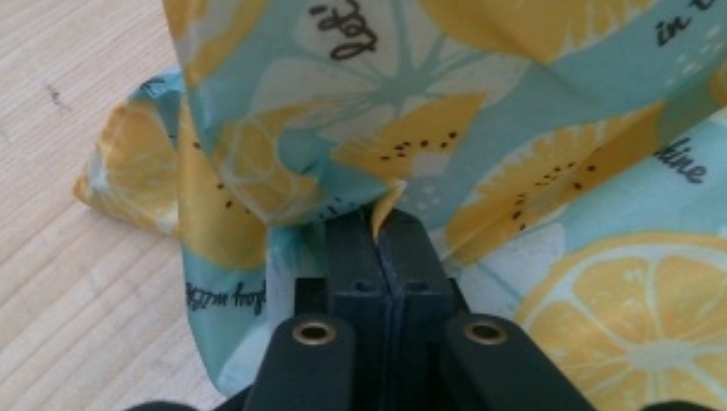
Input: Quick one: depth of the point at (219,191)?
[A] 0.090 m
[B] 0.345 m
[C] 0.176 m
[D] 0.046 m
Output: A
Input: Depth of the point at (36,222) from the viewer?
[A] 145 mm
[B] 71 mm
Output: A
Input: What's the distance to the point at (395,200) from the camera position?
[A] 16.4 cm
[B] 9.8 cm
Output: B
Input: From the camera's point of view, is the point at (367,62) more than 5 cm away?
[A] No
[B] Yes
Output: B
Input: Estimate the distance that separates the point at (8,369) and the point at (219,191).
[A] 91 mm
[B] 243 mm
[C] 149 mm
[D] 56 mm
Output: A
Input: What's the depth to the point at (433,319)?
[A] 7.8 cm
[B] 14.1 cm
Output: A
